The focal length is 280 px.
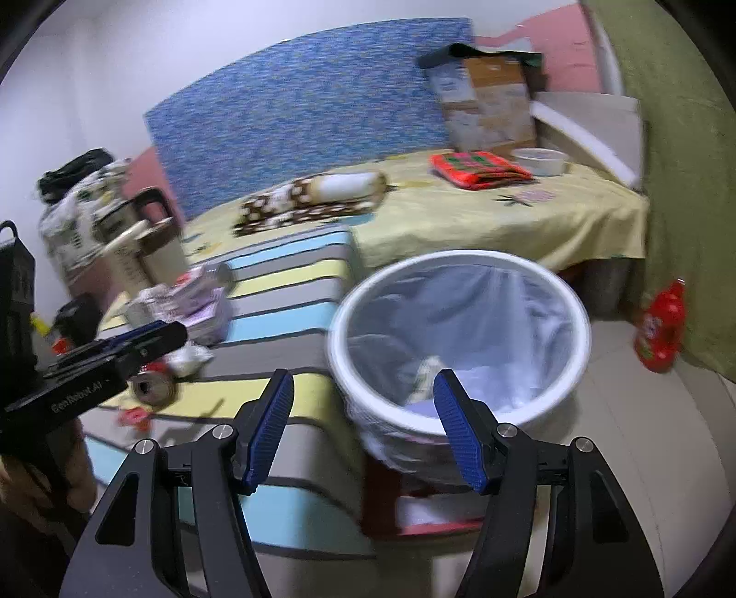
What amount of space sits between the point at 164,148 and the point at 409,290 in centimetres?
178.6

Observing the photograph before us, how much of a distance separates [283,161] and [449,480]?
5.138 ft

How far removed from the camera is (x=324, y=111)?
47.78 inches

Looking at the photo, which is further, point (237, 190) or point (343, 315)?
point (237, 190)

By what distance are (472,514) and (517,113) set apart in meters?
1.353

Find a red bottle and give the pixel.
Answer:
[660,327]

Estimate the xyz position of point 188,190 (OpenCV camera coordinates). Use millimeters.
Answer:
(-1043, -702, 1399)

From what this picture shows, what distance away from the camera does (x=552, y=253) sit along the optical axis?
57.6 cm

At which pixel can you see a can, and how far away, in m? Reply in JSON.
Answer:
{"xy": [150, 389], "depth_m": 0.229}

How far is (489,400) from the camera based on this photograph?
1.061 feet

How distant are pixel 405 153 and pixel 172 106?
1.411 m

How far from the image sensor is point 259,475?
2.69 inches

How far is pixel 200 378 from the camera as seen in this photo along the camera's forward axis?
0.266m

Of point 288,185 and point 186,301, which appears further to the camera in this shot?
point 288,185

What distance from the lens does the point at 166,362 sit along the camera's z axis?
0.828 ft

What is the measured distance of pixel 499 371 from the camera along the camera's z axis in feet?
1.082

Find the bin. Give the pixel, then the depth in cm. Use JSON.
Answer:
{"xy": [460, 331], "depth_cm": 35.0}

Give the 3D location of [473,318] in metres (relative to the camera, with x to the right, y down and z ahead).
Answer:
(0.144, 0.016, 0.339)

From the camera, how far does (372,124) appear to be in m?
1.264

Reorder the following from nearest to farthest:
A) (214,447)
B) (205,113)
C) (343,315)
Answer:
(214,447) → (343,315) → (205,113)
